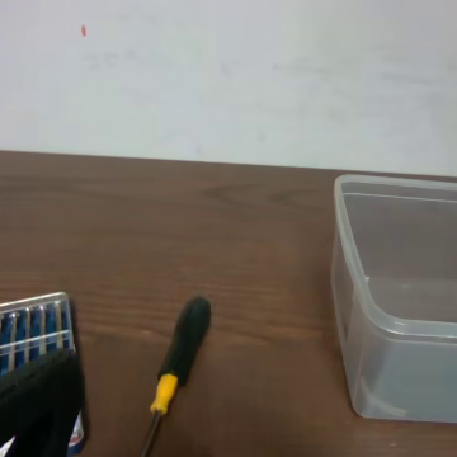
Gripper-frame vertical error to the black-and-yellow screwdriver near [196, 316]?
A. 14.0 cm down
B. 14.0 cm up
A
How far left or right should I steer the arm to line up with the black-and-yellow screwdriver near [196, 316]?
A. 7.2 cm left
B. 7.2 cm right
A
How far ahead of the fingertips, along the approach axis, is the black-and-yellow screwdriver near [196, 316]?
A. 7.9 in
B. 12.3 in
A
